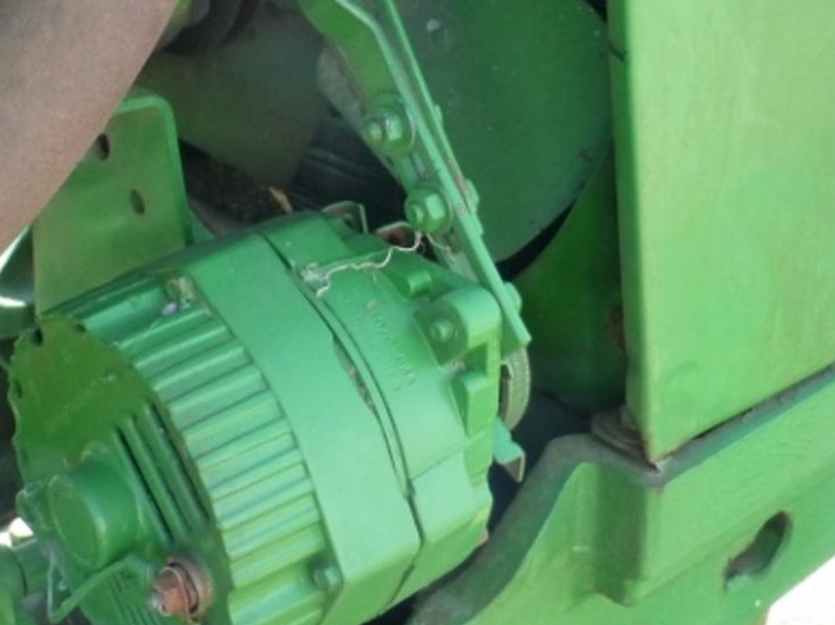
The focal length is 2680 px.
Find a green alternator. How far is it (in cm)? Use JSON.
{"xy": [255, 448], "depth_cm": 92.2}
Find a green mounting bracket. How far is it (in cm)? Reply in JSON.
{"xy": [366, 31], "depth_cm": 98.2}
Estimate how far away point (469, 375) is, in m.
0.97
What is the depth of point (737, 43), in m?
1.01
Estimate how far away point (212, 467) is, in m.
0.92
